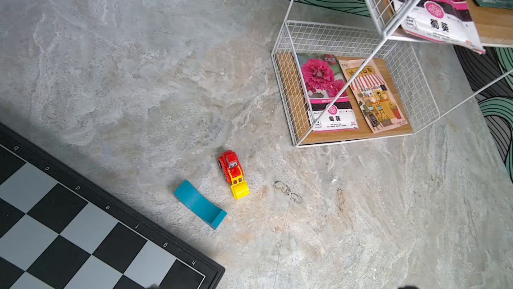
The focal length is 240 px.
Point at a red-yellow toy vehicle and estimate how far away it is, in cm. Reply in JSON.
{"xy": [228, 161], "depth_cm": 37.1}
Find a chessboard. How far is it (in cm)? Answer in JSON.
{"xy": [51, 254], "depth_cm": 26.1}
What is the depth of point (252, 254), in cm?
37.3
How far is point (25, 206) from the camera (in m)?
0.27
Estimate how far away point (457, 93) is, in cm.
68.9
